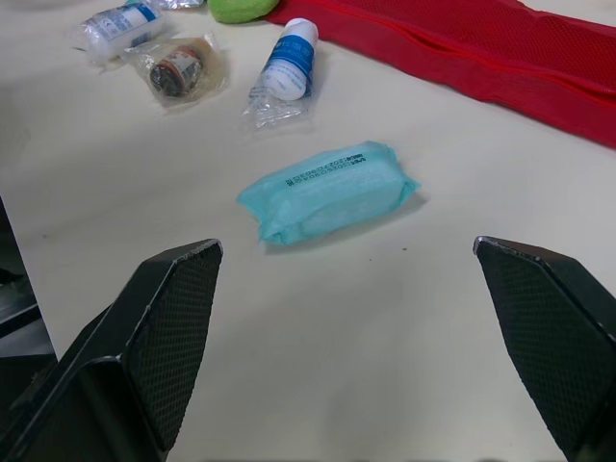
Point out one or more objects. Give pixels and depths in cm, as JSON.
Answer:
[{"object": "teal tissue pack", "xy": [329, 191], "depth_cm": 19.9}]

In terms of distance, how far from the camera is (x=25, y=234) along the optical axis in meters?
0.201

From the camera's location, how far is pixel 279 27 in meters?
0.354

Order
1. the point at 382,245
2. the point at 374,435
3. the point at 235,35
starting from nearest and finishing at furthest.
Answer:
the point at 374,435
the point at 382,245
the point at 235,35

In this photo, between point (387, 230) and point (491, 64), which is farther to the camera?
point (491, 64)

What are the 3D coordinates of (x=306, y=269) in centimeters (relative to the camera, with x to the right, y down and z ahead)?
(-0.1, 1.8, 18.4)

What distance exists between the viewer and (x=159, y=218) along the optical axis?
8.18 inches

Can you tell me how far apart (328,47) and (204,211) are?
0.656 feet

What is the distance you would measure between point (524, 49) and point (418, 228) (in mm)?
226

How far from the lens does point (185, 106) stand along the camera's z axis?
10.81 inches

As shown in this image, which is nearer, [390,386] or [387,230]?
[390,386]

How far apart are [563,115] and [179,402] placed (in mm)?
292

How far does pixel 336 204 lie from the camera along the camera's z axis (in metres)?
0.199

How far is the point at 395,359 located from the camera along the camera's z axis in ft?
0.502

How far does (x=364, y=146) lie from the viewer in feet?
0.682

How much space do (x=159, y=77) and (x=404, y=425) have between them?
0.282m

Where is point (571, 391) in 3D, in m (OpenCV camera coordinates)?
(0.046, 0.028, 0.065)

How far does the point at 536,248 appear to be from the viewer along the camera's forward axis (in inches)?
3.27
